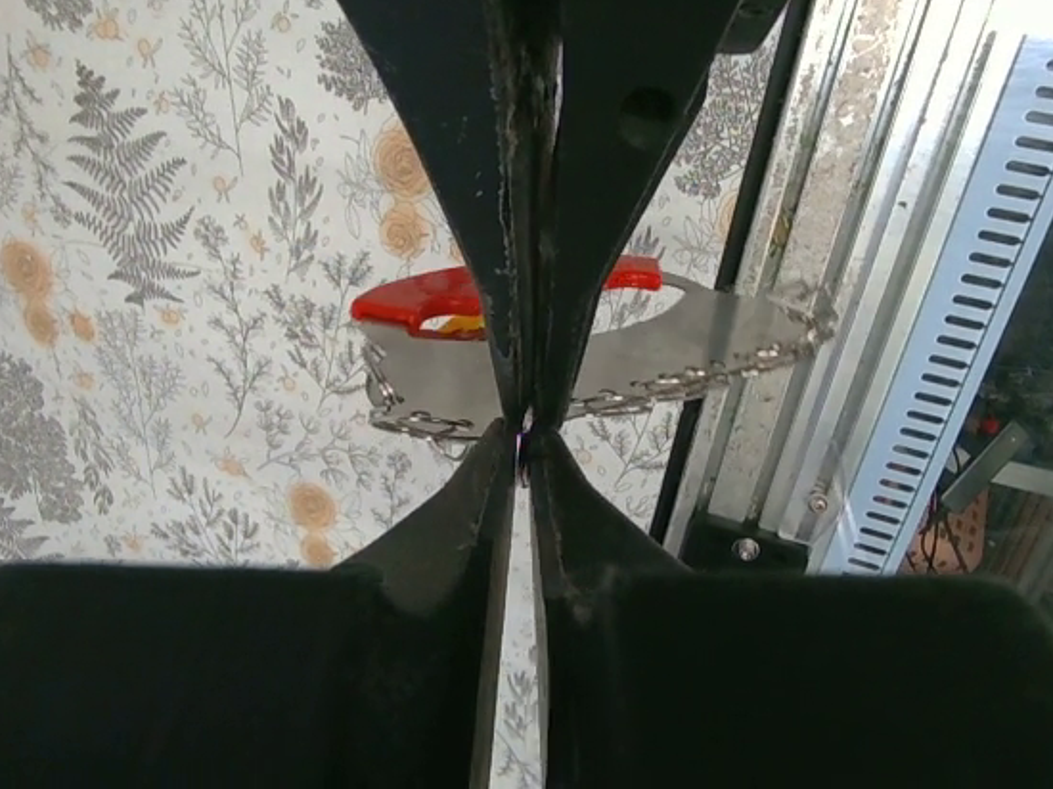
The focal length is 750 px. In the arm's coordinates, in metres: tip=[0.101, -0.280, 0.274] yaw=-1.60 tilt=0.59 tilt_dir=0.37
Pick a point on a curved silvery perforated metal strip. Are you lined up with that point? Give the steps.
Curved silvery perforated metal strip: pixel (429, 385)
Going straight down, the gripper lands at: (645, 211)
Error right in the picture: about -0.023 m
Error up in the picture: about 0.001 m
Picture right, in the arm's axes = (cos(yaw), sin(yaw)) = (cos(-1.60), sin(-1.60)) = (-0.029, -1.000)
Picture up, in the arm's axes = (-sin(yaw), cos(yaw)) = (1.000, -0.029)
Move = error right * picture right + error up * picture up = -0.023 * (-0.029, -1.000) + 0.001 * (1.000, -0.029) = (0.002, 0.023) m
Target = tip + move = (0.101, -0.280) + (0.002, 0.023) = (0.103, -0.257) m
Length of the move = sqrt(0.002^2 + 0.023^2) = 0.023 m
Lined up (within 0.02 m)? 0.023 >= 0.02, so no
